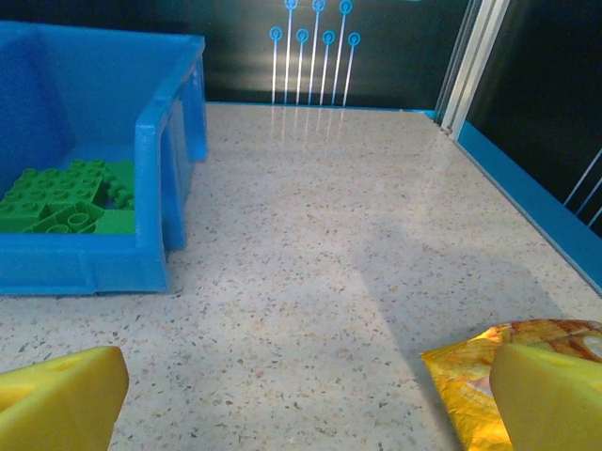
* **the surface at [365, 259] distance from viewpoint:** 28.9 cm.
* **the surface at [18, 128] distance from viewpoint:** 29.3 cm.
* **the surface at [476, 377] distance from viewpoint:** 18.8 cm.
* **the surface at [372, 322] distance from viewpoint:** 24.2 cm.
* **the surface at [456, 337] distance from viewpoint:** 23.8 cm.
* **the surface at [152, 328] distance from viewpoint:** 22.4 cm.
